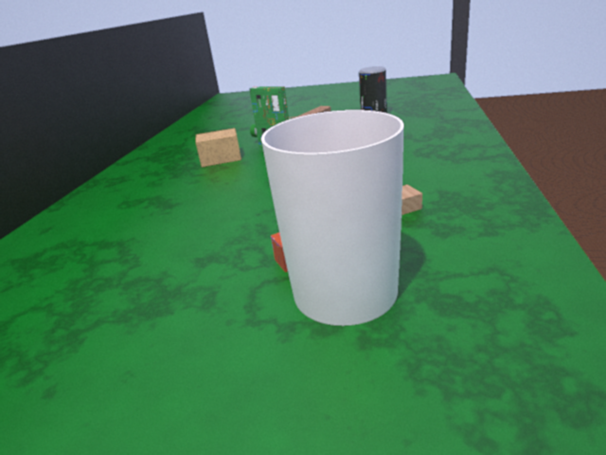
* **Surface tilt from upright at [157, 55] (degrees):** 0
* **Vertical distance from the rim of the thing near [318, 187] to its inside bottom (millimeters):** 184
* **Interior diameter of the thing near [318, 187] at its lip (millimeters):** 127
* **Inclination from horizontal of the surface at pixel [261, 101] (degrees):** 90
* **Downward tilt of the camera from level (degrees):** 29
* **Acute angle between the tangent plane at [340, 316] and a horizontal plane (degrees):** 87
